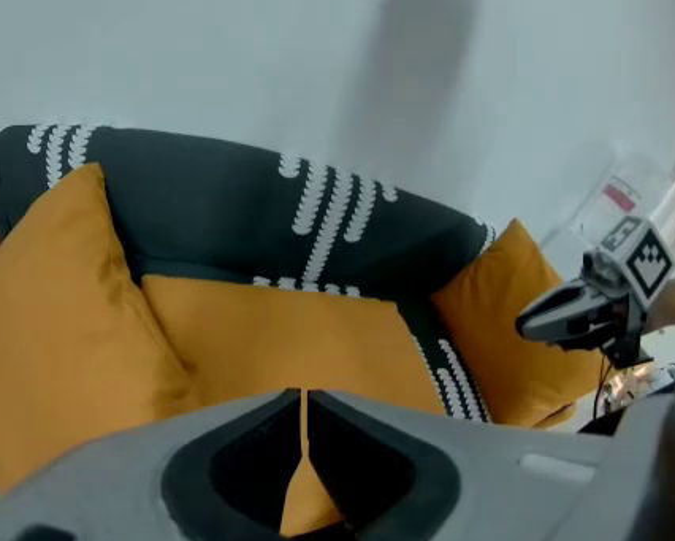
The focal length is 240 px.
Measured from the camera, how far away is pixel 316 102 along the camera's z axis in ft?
1.466

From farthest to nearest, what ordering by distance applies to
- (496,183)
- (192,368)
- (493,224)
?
(493,224) > (496,183) > (192,368)

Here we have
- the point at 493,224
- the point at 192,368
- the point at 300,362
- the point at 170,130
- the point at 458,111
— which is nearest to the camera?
the point at 192,368

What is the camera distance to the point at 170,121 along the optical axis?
0.383 metres

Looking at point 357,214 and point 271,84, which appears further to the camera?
point 357,214

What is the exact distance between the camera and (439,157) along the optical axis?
0.607 metres

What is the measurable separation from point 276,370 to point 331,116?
1.682 feet

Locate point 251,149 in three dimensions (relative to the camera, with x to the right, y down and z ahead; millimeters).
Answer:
(-180, -263, 462)

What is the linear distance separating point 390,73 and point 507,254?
0.573 meters

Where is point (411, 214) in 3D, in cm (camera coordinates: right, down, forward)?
(20.5, -15.2, 64.8)

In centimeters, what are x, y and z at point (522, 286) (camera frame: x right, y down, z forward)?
(50.4, 4.1, 58.1)

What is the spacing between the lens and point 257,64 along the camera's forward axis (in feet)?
1.191

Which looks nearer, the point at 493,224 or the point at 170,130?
the point at 170,130

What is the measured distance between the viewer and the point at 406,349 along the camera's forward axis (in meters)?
0.439

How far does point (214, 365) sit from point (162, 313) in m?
0.111

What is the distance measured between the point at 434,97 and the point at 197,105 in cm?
53.1

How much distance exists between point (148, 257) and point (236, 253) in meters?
0.226

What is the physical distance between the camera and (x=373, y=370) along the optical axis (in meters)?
0.372

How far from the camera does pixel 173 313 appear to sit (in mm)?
284

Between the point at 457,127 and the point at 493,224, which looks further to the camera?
the point at 493,224

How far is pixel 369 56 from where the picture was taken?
0.400 meters

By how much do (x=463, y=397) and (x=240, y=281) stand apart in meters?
0.660

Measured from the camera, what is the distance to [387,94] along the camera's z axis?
0.465 metres
